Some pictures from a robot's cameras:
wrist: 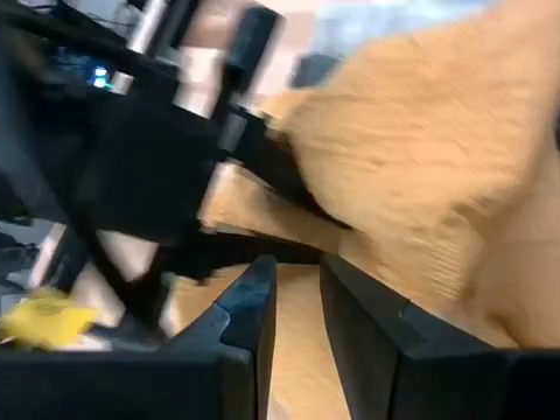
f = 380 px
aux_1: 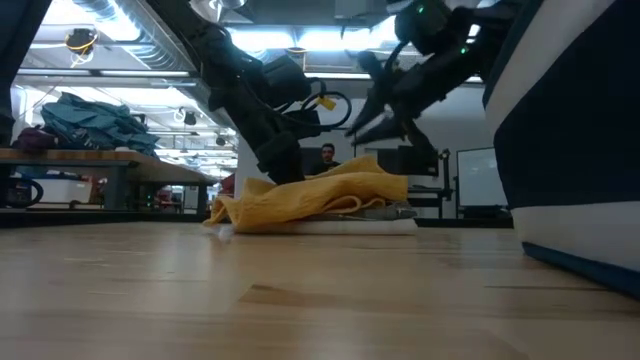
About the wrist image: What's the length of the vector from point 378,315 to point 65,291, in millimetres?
approximately 575 mm
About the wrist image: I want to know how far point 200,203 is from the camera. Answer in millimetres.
approximately 160 mm
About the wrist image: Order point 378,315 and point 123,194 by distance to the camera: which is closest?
point 378,315
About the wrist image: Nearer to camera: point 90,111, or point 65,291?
point 90,111
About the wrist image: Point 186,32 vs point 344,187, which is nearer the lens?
point 344,187
